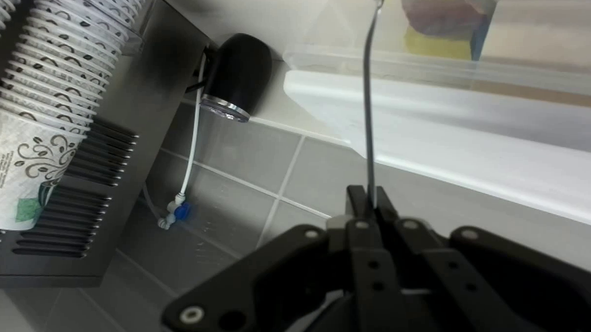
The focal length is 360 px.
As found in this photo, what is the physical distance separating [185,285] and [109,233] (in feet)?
0.47

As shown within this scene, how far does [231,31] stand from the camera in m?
0.55

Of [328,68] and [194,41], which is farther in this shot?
[194,41]

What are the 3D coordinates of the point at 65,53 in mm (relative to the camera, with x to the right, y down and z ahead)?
(-228, -112, 358)

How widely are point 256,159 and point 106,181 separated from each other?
227 mm

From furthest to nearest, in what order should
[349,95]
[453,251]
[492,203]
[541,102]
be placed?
[492,203]
[349,95]
[541,102]
[453,251]

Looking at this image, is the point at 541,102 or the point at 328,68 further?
the point at 328,68

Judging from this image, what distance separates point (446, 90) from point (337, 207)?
0.30 meters

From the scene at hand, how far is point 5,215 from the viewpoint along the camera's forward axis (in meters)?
0.36

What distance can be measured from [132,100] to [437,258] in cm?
54.1

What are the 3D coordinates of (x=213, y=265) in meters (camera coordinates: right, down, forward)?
(-0.127, 0.154, 0.556)

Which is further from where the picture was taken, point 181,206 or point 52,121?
point 181,206

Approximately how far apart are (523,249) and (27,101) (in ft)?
1.37

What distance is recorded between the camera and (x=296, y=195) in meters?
0.52

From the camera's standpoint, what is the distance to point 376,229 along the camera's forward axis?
0.412 ft

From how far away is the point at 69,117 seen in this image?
0.37 metres

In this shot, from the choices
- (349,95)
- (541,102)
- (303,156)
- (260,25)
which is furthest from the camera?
(303,156)

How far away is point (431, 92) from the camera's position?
0.20 m

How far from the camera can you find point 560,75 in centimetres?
14.8

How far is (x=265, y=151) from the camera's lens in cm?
56.5

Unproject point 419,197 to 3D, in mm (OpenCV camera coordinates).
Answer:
(150, 39, 433)

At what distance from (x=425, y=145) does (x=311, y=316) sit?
204 millimetres

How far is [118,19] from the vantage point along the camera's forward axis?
0.38 metres
